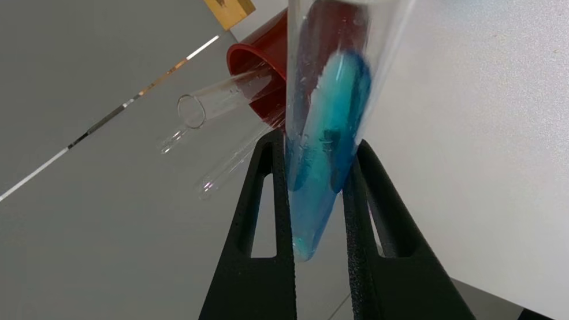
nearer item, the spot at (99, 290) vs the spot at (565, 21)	The spot at (565, 21)
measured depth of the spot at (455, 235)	0.39 metres
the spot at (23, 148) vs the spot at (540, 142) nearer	The spot at (540, 142)
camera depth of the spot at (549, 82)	0.21 metres
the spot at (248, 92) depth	0.21 metres
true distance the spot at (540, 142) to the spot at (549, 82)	0.05 metres
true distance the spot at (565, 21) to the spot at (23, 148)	0.43 metres
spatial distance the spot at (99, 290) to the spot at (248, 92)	0.32 metres
